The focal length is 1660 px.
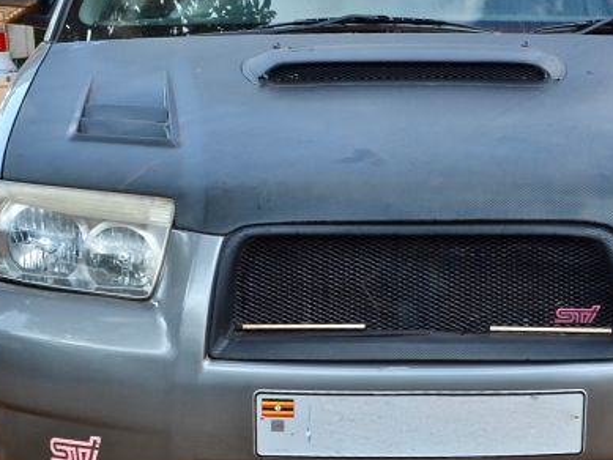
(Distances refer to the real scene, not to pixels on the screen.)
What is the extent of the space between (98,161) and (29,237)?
0.18 metres

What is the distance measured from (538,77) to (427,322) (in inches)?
27.1

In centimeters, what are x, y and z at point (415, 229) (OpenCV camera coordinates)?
(18, 0, 278)

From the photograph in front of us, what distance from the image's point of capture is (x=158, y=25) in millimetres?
3737

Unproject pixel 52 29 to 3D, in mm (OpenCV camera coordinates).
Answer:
(-585, -464, 3850)

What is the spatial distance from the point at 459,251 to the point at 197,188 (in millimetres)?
461

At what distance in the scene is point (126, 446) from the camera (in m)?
2.80

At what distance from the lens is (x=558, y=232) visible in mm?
2777

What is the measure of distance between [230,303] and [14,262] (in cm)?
43

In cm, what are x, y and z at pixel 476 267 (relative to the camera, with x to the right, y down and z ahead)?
(29, 6, 280)

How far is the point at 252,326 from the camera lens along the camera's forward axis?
2.78 metres

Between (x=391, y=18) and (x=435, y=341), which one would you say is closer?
(x=435, y=341)

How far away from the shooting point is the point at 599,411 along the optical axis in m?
2.72

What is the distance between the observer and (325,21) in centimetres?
369

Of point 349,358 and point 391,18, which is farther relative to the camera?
point 391,18

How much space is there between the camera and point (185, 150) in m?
2.95

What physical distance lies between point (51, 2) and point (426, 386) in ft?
6.52

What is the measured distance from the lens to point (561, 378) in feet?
8.89

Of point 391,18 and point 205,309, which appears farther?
point 391,18

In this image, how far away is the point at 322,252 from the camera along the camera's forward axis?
2.79m

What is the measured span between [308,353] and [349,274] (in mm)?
153
